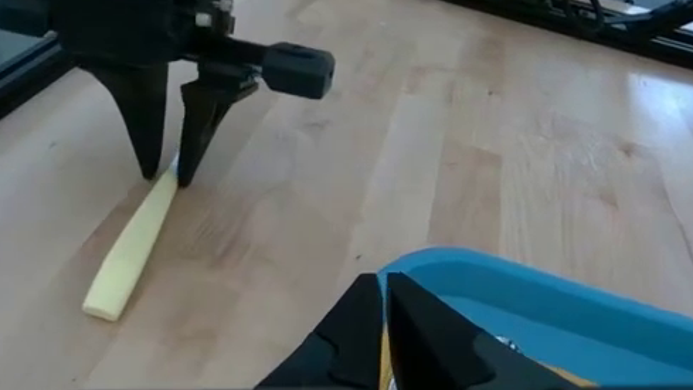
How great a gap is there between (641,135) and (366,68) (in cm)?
26.8

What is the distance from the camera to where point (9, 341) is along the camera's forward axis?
210 millimetres

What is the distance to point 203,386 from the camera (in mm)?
212

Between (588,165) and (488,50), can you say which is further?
(488,50)

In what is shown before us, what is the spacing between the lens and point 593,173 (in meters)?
0.383

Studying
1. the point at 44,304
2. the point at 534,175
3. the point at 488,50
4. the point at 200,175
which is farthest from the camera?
the point at 488,50

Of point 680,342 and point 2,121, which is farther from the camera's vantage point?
point 2,121

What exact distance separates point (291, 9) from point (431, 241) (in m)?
0.330

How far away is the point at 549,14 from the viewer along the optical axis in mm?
571

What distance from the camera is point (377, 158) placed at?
1.152 feet

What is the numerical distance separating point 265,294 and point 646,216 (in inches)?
11.72

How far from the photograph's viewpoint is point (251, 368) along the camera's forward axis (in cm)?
22.2

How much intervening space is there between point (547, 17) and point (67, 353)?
0.601 m

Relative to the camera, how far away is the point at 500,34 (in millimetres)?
545

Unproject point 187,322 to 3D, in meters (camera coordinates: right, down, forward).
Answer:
(-0.082, 0.066, 0.233)

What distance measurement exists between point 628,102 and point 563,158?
155 mm

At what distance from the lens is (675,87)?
0.529 metres

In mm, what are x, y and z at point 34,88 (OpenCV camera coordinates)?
(-232, -79, 334)

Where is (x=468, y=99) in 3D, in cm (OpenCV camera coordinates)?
(11.3, -8.8, 43.1)

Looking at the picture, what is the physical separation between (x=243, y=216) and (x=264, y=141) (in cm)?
7.6

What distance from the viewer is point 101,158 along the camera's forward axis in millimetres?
303

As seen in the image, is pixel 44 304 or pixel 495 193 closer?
pixel 44 304

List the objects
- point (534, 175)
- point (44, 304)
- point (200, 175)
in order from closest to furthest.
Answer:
point (44, 304)
point (200, 175)
point (534, 175)
